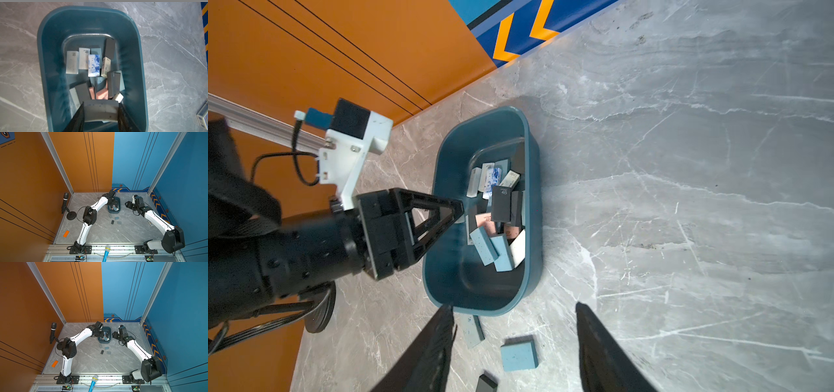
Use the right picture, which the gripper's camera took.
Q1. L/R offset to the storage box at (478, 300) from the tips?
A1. 4.7 cm left

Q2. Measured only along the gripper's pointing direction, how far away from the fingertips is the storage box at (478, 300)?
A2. 13.0 cm

